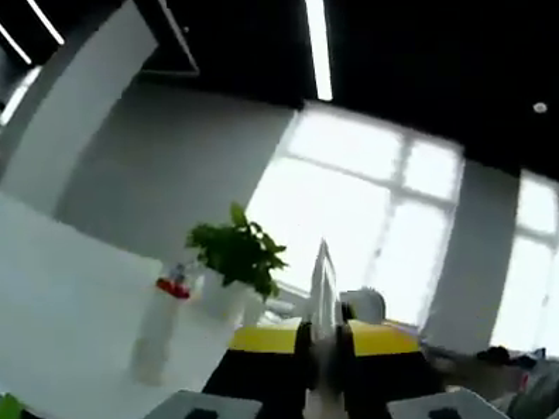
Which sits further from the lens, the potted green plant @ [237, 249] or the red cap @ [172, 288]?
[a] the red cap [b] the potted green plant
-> [b] the potted green plant
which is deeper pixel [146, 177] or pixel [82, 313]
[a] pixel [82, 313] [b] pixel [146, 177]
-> [b] pixel [146, 177]
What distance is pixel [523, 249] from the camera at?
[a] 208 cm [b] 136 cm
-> [a] 208 cm
